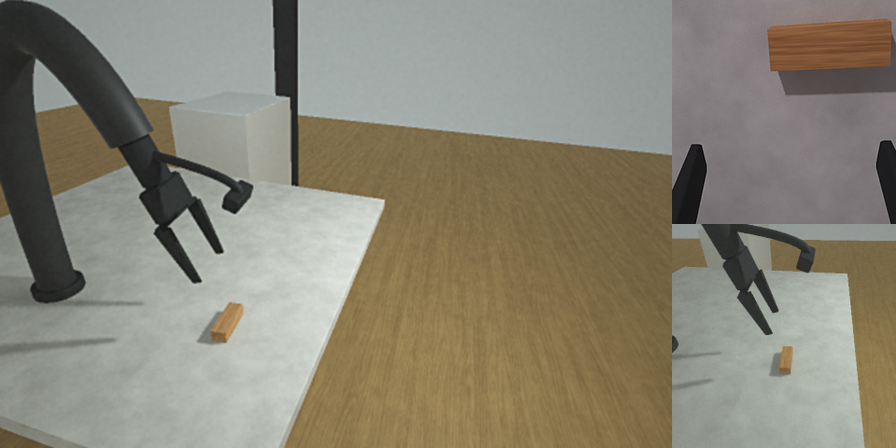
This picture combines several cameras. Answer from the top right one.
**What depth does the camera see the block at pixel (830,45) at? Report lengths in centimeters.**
Approximately 22.7 centimeters

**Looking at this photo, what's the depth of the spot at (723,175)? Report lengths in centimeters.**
Approximately 29.6 centimeters

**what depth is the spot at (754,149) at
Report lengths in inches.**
Approximately 11.2 inches

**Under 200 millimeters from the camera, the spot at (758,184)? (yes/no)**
No

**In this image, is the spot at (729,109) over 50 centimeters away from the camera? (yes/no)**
No

